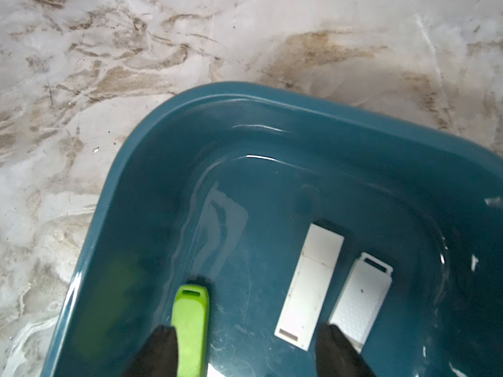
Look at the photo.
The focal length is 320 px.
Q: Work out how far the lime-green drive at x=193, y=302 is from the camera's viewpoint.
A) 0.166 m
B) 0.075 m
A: A
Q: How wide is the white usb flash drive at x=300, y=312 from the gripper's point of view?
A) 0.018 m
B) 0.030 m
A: A
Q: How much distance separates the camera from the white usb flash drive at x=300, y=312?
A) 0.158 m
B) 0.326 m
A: A
